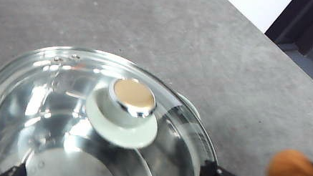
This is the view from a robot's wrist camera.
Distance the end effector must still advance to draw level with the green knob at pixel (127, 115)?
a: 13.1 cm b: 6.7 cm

a: 13.1 cm

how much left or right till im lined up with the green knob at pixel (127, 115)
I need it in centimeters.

right by 1.1 cm

